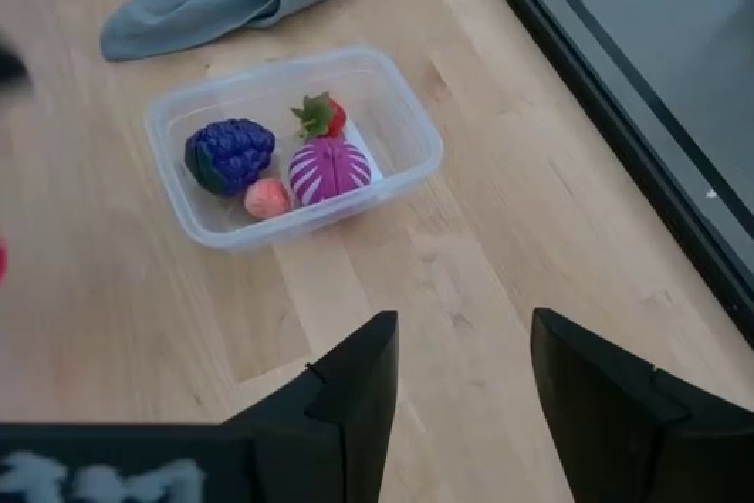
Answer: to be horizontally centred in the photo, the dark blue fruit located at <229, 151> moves right.
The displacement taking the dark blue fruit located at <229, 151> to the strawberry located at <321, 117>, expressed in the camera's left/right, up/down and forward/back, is 5 centimeters right, 3 centimeters up and 4 centimeters forward.
